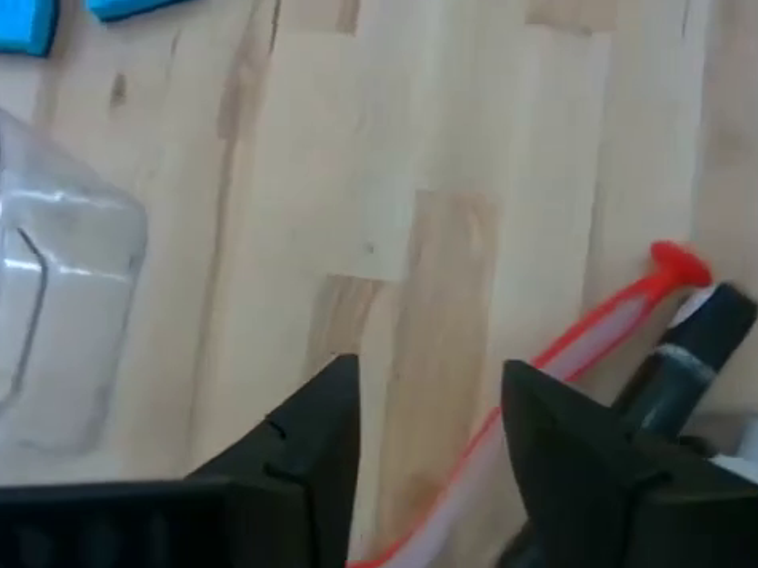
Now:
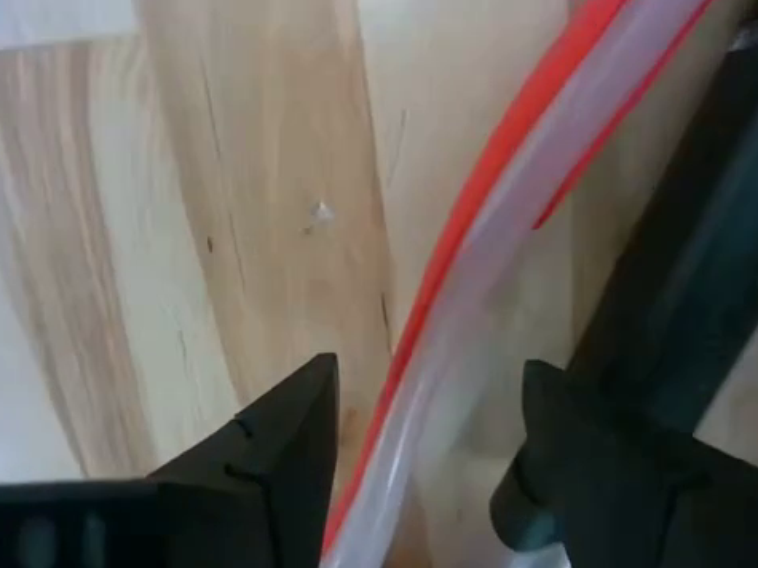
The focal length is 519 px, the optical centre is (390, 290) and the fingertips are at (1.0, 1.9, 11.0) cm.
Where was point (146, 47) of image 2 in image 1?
[401, 290]
